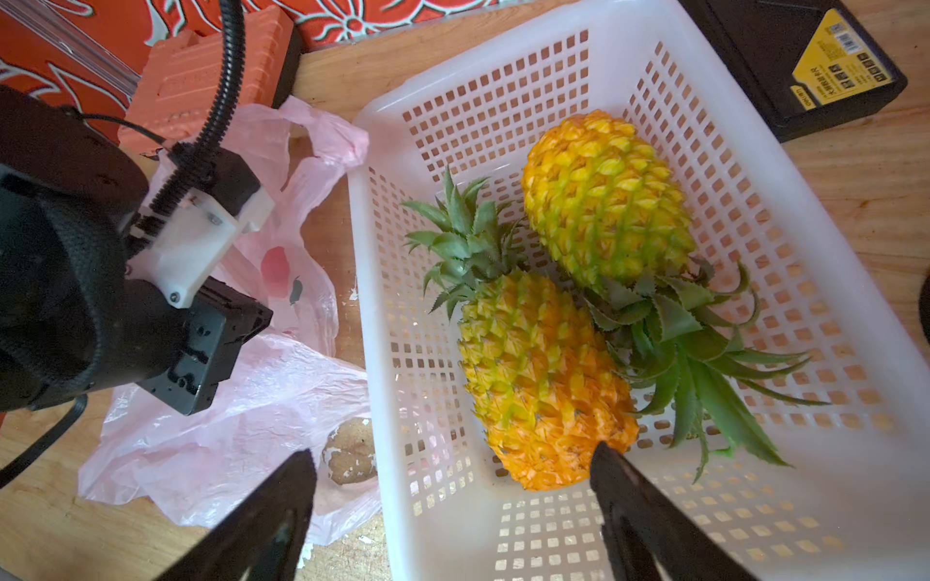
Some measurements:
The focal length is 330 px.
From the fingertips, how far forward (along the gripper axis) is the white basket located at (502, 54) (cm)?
25.0
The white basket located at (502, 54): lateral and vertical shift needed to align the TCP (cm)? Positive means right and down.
(+3.6, -12.5)
